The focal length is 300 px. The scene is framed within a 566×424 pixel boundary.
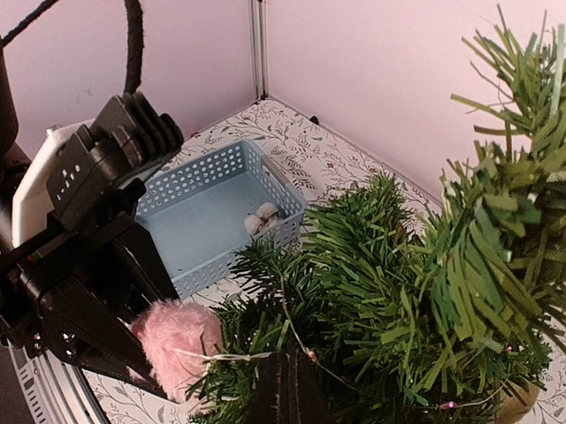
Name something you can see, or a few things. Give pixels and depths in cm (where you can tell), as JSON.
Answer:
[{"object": "small white ornament", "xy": [264, 215], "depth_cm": 51.6}, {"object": "string", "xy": [217, 356]}]

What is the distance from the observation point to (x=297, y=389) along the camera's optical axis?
6.9 centimetres

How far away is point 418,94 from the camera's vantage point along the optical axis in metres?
0.49

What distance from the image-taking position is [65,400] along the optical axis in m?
0.33

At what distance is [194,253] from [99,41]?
45.4 cm

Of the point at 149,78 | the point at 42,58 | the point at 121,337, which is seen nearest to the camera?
the point at 121,337

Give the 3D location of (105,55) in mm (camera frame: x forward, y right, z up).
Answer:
(470, -355, 308)

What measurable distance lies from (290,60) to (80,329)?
2.408 feet

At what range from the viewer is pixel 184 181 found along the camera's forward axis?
21.64 inches

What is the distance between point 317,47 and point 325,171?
0.28m

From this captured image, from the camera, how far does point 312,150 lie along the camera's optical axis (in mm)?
663

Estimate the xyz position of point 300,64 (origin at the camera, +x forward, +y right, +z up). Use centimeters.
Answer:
(67.5, 3.8, 35.4)

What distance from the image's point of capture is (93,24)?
0.41 metres

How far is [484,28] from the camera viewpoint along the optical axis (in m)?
0.33

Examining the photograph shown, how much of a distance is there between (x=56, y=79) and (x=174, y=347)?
586 millimetres

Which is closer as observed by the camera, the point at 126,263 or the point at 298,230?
the point at 126,263

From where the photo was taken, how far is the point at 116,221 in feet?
0.47

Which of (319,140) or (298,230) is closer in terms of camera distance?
(298,230)
